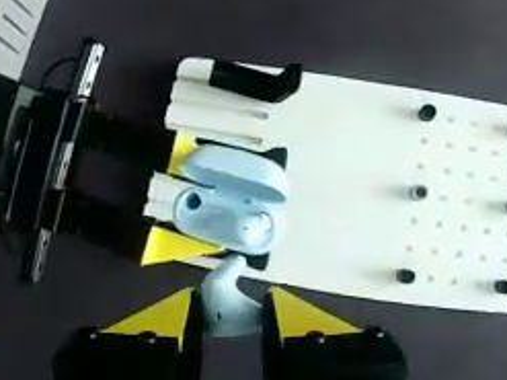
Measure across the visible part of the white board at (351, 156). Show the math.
Physical size ≈ 15.7 cm
Endpoints: (332, 291), (362, 82)
Size in the image = √((362 - 332)² + (291 - 82)²) = 211 px
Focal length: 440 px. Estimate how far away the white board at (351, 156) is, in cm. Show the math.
Distance = focal length × physical size / size in the image = 440 × 15.7 / 211 = 32.7 cm
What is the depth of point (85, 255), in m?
0.329
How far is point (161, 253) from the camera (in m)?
0.198
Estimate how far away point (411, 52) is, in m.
0.329
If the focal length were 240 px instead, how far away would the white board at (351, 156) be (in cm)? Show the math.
Distance = focal length × physical size / size in the image = 240 × 15.7 / 211 = 17.9 cm
